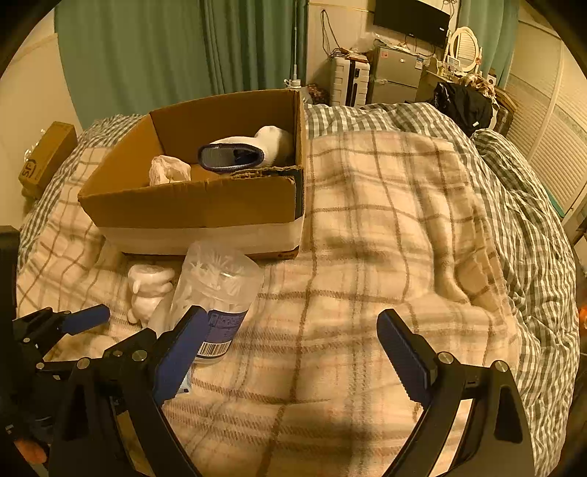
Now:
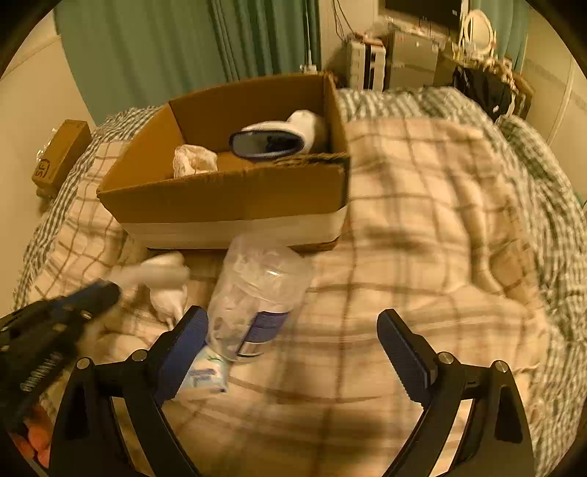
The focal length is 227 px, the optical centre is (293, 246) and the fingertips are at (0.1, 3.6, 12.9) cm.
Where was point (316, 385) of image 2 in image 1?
[274, 386]
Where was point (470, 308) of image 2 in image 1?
[432, 315]
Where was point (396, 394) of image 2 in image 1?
[350, 397]
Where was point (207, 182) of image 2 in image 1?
[173, 191]
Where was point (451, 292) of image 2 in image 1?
[412, 299]
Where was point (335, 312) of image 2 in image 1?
[294, 317]
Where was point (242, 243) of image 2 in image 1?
[200, 248]
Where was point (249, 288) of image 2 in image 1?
[206, 290]
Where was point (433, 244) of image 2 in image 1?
[394, 253]
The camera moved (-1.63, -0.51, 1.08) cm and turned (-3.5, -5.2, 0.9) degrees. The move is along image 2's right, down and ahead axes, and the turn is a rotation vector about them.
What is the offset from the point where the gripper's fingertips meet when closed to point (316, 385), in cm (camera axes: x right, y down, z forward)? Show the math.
In image 1: (274, 386)
Lens distortion: too large to triangulate
Depth by eye ≈ 13.8 cm
Right of the camera ≈ 1.7 cm
Down from the camera ≈ 9.8 cm
Offset = (right, down, depth) - fingertips = (1.7, 9.8, 13.8) - (0.1, 3.6, 12.9) = (1.6, 6.2, 0.9) cm
Between the fingers? no
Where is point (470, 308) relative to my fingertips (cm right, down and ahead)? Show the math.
In image 1: (432, 315)
Lens distortion: too large to triangulate
Depth by eye ≈ 13.6 cm
Right of the camera ≈ 14.3 cm
Down from the camera ≈ 5.0 cm
Offset = (right, down, depth) - fingertips = (14.3, 5.0, 13.6) - (0.1, 3.6, 12.9) = (14.2, 1.4, 0.7) cm
Between the fingers? no
